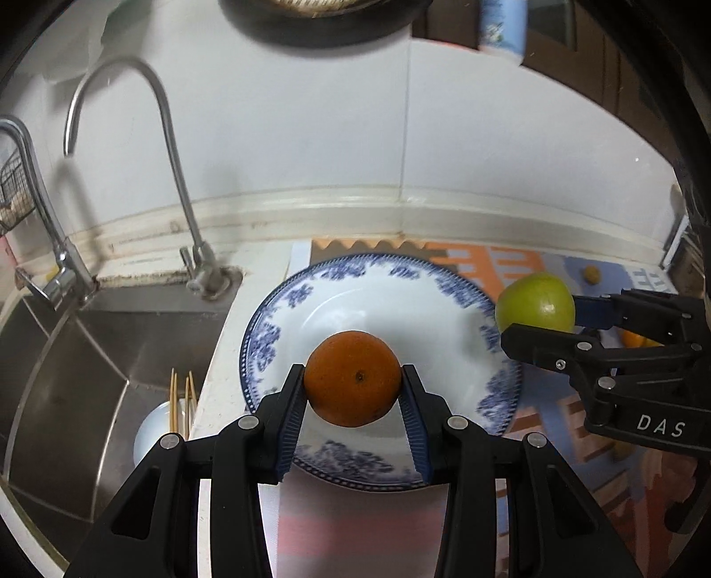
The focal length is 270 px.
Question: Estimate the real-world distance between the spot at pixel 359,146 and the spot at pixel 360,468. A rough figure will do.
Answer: Measured point to point, the spot at pixel 359,146 and the spot at pixel 360,468 are 30 centimetres apart.

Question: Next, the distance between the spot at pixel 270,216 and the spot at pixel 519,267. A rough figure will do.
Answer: A straight line from the spot at pixel 270,216 to the spot at pixel 519,267 would be 31 centimetres long.

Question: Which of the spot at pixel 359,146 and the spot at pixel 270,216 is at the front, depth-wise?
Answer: The nearer to the camera, of the spot at pixel 359,146 and the spot at pixel 270,216, is the spot at pixel 359,146.

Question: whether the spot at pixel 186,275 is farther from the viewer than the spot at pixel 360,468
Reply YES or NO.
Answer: YES.

